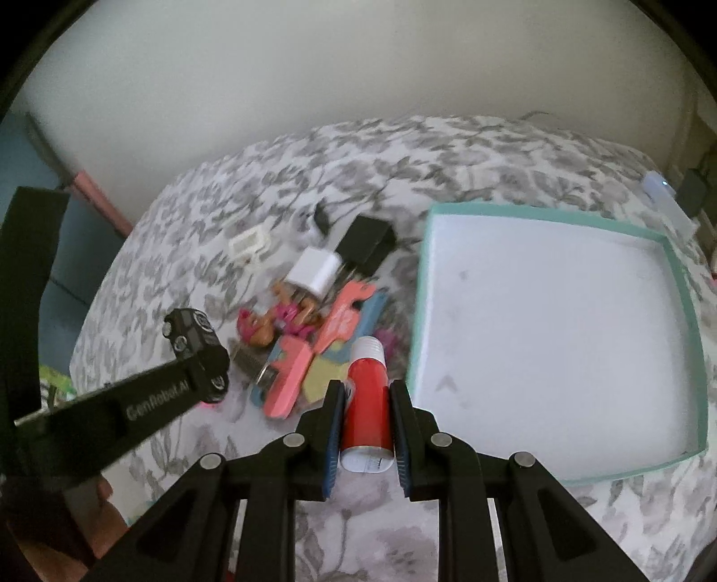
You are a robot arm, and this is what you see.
Operator: I want the one farther from the camera, the small doll @ <268, 324> or the point at <338, 195>.
Robot: The point at <338, 195>
Operator: I want the depth gap: how far behind the red tube @ <365, 403> is the point at <360, 224>? Give it in centimeters. Round it.
Robot: Approx. 15 centimeters
Operator: Find the real distance, not the image one, between the small doll @ <268, 324> and the red tube @ <365, 403>. Give it in centimeters. Round it.
Robot: Approx. 16 centimeters
Operator: Please report the distance between the lens and the point at <187, 165>. Give it in centimeters. Round it.
Robot: Approx. 65 centimeters
Operator: How far from the camera would you say the point at <313, 470> is? Give it in centimeters. Round it.
Robot: Approx. 7 centimeters
